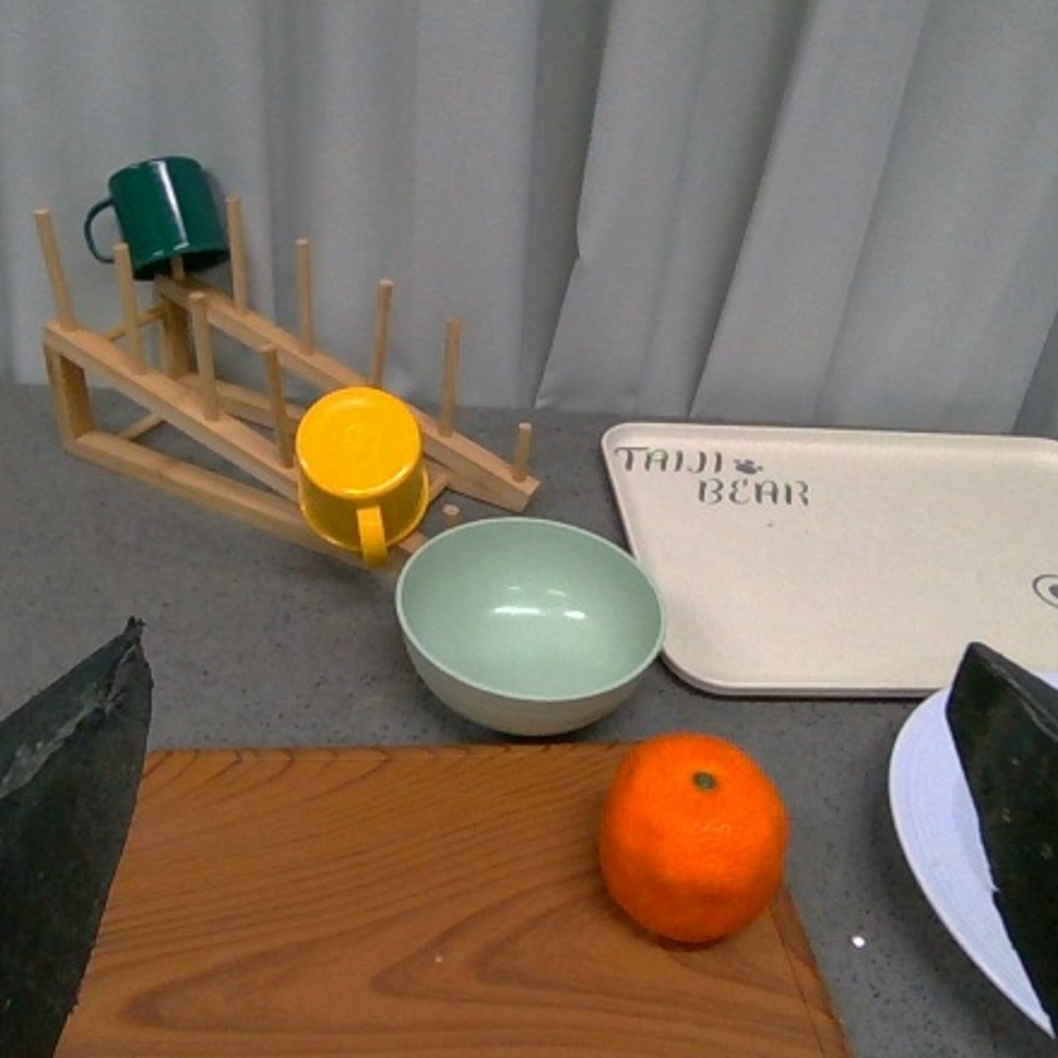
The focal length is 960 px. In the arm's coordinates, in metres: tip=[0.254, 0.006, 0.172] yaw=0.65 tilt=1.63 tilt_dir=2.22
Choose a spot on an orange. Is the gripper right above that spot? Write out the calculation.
Orange: pixel (698, 828)
Spot straight below the gripper: below the picture
Gap right in the picture ~ 0.086 m
Gap up in the picture ~ 0.177 m
Picture right, in the arm's axes = (cos(yaw), sin(yaw)) = (cos(0.65), sin(0.65)) = (0.796, 0.605)
Picture up, in the arm's axes = (-sin(yaw), cos(yaw)) = (-0.605, 0.796)
Move = gap right * picture right + gap up * picture up = 0.086 * (0.796, 0.605) + 0.177 * (-0.605, 0.796) = (-0.039, 0.193) m
Target = tip + move = (0.254, 0.006) + (-0.039, 0.193) = (0.215, 0.199) m
Length of the move = sqrt((-0.039)**2 + 0.193**2) = 0.197 m
Lined up (within 0.02 m)? 0.197 >= 0.02, so no
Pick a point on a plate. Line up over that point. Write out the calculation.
Plate: pixel (931, 864)
Spot straight below the gripper: below the picture
Gap right in the picture ~ 0.197 m
Gap up in the picture ~ 0.203 m
Picture right, in the arm's axes = (cos(yaw), sin(yaw)) = (cos(0.65), sin(0.65)) = (0.796, 0.605)
Picture up, in the arm's axes = (-sin(yaw), cos(yaw)) = (-0.605, 0.796)
Move = gap right * picture right + gap up * picture up = 0.197 * (0.796, 0.605) + 0.203 * (-0.605, 0.796) = (0.034, 0.281) m
Target = tip + move = (0.254, 0.006) + (0.034, 0.281) = (0.288, 0.287) m
Length of the move = sqrt(0.034**2 + 0.281**2) = 0.283 m
Lined up already (within 0.02 m)? 0.283 >= 0.02, so no
